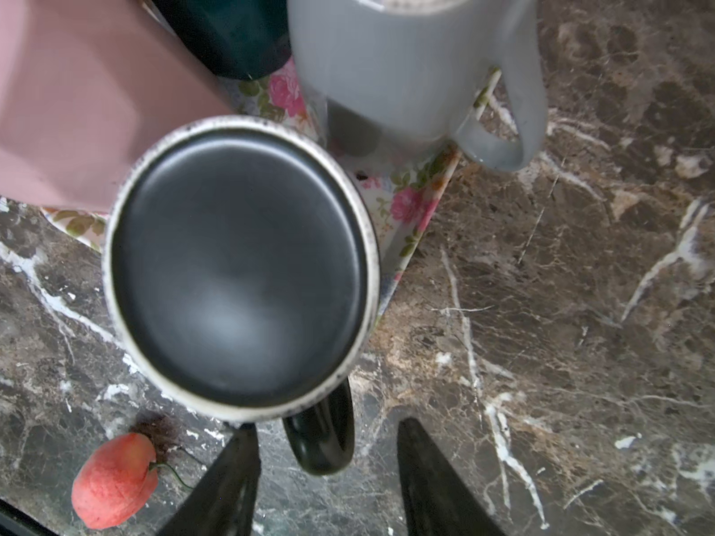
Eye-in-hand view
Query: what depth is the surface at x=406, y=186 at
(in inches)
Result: Approximately 6.8 inches.
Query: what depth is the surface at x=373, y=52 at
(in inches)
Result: Approximately 3.0 inches.
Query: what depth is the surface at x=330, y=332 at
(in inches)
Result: Approximately 3.2 inches.
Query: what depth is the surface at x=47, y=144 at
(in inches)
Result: Approximately 2.9 inches.
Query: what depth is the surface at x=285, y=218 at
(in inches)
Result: Approximately 3.1 inches.
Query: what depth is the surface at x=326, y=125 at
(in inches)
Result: Approximately 4.7 inches.
